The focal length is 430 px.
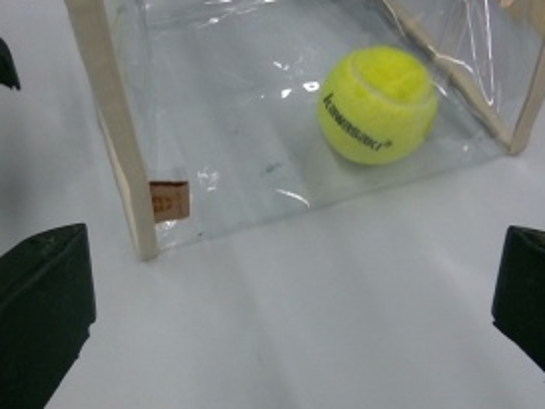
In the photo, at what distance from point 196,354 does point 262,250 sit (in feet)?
0.213

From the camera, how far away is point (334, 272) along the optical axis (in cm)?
23.4

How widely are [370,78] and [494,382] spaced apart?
16.2cm

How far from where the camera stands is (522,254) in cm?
8.7

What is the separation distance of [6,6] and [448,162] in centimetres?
35.6

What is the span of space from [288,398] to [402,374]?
56 mm

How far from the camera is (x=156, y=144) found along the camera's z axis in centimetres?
27.7

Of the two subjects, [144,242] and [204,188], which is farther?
[204,188]

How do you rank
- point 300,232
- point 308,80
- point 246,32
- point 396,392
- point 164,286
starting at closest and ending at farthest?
point 396,392
point 164,286
point 300,232
point 308,80
point 246,32

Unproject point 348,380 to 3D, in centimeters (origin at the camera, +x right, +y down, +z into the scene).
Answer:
(3.6, 8.3, 20.3)

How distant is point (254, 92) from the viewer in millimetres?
309

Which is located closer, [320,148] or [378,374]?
[378,374]

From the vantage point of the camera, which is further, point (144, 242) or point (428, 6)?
point (428, 6)

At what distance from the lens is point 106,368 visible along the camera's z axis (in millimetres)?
199

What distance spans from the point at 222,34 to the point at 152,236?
198 millimetres

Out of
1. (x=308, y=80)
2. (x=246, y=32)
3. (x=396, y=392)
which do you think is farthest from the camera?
(x=246, y=32)

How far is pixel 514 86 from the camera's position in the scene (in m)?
0.312

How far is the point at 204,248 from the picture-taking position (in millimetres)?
237

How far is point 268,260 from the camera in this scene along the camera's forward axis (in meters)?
0.235

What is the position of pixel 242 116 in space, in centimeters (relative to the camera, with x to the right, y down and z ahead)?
(-2.0, -5.9, 29.5)

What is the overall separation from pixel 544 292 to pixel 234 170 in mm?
204

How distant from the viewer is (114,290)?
8.67 inches

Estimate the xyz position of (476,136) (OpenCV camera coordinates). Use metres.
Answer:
(0.136, -0.045, 0.296)
